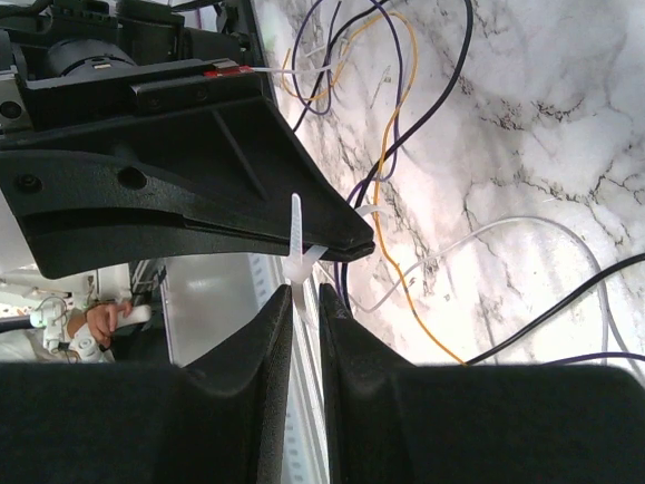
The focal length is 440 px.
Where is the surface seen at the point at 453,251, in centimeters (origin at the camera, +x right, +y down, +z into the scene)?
(6.9, 0.5, 23.1)

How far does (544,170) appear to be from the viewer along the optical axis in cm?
18.8

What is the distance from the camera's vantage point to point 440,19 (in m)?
0.231

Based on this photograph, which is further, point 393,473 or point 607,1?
point 607,1

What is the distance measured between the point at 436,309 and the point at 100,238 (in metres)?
0.172

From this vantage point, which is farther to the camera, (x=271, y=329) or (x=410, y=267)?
(x=410, y=267)

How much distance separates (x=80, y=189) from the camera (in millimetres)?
140

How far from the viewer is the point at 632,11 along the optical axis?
158 mm

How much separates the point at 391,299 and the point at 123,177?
0.594 ft

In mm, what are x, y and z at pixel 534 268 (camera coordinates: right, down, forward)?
(93, 12, 194)

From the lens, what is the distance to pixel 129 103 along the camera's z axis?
0.153 m

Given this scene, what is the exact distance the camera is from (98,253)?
0.158 meters

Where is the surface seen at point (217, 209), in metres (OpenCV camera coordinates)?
(-0.035, -0.011, 0.144)

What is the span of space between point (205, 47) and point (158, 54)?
2.13 inches

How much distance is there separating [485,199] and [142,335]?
96.6 centimetres

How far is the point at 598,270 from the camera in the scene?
0.171 metres

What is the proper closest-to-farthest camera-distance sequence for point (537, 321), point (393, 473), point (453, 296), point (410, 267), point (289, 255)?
point (393, 473), point (289, 255), point (537, 321), point (453, 296), point (410, 267)

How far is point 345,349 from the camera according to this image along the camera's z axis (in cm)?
8.8

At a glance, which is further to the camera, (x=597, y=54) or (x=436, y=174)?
(x=436, y=174)

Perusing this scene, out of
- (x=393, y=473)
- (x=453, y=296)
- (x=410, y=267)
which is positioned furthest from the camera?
(x=410, y=267)

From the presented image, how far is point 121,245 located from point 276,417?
10.4 cm

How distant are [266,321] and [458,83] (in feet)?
0.574

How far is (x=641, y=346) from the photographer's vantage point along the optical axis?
16.0cm
